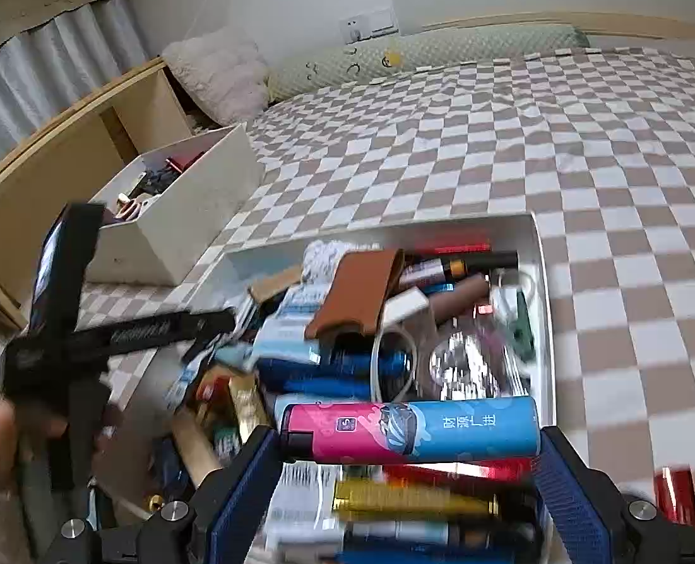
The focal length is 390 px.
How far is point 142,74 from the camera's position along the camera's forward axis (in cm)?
82.4

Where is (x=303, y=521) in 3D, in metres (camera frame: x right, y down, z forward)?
(-0.026, 0.118, 0.168)

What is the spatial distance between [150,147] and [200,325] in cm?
109.0

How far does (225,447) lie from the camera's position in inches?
8.80

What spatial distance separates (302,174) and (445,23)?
0.743 m

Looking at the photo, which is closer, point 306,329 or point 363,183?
point 306,329

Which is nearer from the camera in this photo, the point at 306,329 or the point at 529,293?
the point at 306,329

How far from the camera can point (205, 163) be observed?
0.533m

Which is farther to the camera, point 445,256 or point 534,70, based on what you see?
point 534,70

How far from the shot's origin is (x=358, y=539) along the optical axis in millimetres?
148

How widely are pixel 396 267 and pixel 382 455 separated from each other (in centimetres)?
19.4

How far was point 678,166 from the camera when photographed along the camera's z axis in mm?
320

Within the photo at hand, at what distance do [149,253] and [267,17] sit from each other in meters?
0.998

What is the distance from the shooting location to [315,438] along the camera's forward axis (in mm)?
107

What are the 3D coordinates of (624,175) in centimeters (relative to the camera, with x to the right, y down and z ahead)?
(29.8, -13.0, 34.0)

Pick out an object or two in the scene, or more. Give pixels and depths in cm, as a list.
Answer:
- pink-blue lighter [411, 429]: 10.3 cm

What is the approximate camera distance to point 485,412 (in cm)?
9.9

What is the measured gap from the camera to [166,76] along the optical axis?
3.006ft
